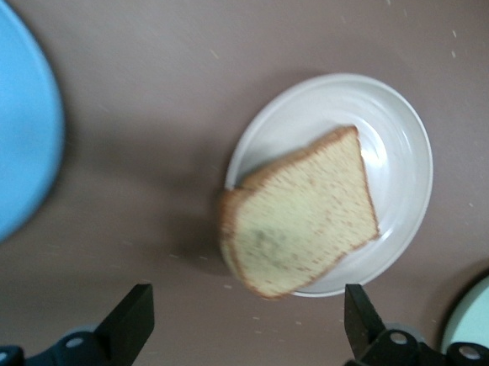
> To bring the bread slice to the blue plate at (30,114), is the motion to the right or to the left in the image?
left
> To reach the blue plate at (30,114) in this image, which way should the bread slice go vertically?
up
